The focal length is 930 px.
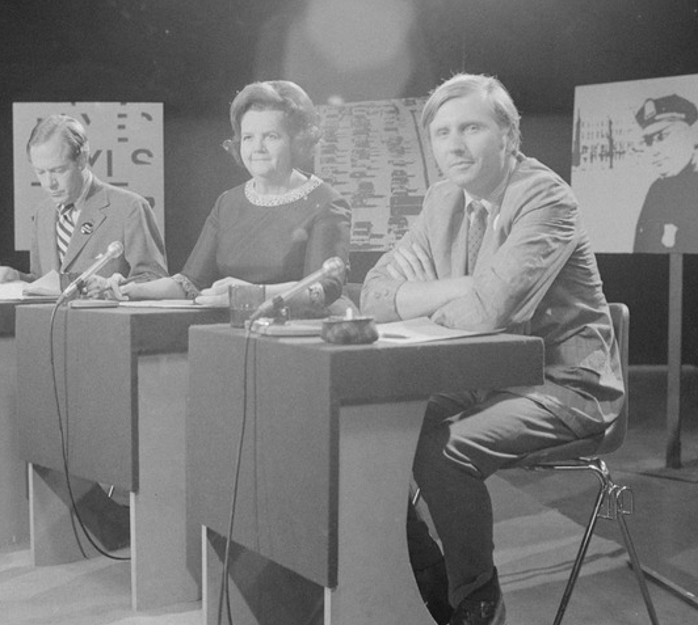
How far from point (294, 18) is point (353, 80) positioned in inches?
7.9

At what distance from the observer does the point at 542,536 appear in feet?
7.20

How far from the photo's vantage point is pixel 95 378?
2.38m

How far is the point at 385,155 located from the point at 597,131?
50cm

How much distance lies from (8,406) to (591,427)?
153 cm

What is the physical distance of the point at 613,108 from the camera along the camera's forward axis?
2.23 m

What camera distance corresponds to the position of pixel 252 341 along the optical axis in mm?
2102

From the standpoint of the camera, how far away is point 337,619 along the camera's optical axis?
80.8 inches

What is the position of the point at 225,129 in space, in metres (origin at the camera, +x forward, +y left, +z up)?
(2.22, 0.30, 0.44)

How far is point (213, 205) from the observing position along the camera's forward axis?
7.34 feet

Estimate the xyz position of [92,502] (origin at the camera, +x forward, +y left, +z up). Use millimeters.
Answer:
(2485, 693, -515)

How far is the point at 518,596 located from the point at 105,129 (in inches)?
58.3

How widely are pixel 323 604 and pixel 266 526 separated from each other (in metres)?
0.34

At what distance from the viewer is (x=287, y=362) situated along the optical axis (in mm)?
2040

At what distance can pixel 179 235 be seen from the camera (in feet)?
7.37

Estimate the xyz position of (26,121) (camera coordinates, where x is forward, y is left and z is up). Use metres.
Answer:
(2.20, 0.77, 0.46)

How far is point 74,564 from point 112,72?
127cm

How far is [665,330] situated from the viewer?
228 cm
